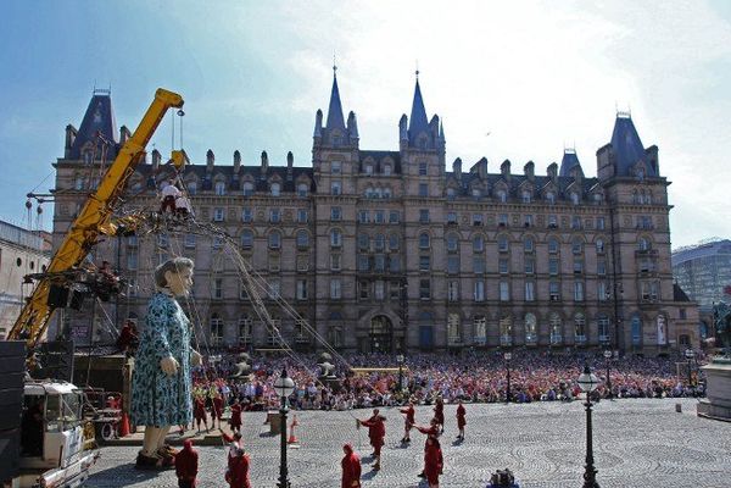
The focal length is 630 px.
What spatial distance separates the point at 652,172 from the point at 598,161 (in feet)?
20.4

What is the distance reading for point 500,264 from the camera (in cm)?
6800

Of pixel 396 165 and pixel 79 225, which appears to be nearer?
pixel 79 225

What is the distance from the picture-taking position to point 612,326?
226ft

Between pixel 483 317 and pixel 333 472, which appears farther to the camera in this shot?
pixel 483 317

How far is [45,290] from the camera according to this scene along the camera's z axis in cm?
2155

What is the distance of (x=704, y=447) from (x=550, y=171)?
56.3 m

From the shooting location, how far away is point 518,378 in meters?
40.8

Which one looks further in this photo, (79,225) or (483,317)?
(483,317)

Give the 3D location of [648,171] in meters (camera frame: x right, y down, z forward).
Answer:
(32.67, -8.36, 72.38)

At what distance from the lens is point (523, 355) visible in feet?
203

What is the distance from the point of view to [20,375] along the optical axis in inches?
432

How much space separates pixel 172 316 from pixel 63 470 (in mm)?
4511

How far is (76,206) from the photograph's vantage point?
6147cm

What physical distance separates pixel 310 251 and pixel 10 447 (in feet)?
177

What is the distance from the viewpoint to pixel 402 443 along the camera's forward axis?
21047 millimetres

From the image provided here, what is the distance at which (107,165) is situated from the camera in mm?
66188

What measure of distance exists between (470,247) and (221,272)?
86.7ft

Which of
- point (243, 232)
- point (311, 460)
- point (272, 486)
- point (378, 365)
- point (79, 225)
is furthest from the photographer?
point (243, 232)

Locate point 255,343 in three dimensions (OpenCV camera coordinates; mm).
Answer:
(-11096, 9993, 63156)

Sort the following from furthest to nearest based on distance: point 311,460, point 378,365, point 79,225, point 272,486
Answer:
1. point 378,365
2. point 79,225
3. point 311,460
4. point 272,486

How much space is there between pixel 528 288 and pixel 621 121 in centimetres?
2502

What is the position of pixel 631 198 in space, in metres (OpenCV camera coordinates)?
(30.09, -5.16, 70.94)
